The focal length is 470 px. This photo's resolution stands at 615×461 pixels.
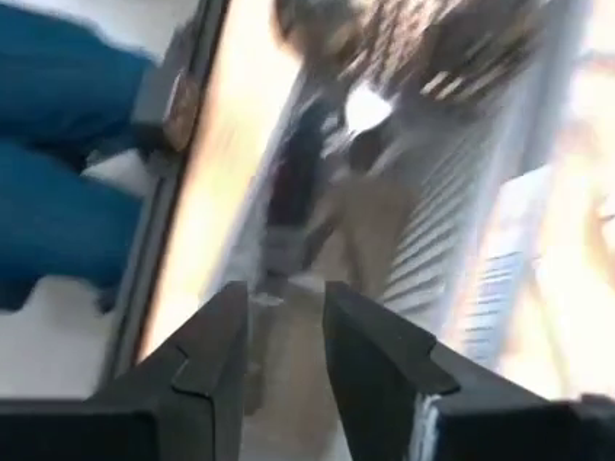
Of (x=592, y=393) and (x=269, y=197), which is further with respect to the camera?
(x=592, y=393)

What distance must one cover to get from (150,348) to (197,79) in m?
0.207

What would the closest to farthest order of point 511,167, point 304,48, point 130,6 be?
point 511,167, point 304,48, point 130,6

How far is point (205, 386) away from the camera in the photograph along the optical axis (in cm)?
6.0

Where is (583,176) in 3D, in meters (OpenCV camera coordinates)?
(0.190, -0.038, 0.357)

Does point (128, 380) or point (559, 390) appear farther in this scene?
point (559, 390)

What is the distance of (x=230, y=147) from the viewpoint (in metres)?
0.357

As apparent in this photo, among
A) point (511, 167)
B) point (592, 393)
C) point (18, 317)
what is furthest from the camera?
point (18, 317)

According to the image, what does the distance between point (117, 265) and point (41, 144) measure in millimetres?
201

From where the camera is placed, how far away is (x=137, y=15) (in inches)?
50.36

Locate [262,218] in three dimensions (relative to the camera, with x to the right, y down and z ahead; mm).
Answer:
(-22, -6, 223)

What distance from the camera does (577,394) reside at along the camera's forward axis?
32.2cm

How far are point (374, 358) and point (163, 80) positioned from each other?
280mm

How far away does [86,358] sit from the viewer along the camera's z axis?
3.479 feet

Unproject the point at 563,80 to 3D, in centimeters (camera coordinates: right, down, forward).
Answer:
(8.7, -5.2, 17.5)

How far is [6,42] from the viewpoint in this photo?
534 millimetres

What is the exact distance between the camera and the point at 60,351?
1061 millimetres

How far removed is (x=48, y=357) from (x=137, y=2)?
3.257 ft

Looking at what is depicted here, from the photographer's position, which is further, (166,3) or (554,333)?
(166,3)

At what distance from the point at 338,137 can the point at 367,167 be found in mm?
21

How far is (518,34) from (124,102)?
0.495m

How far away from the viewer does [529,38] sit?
7.64 inches

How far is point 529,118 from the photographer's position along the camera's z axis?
0.598ft
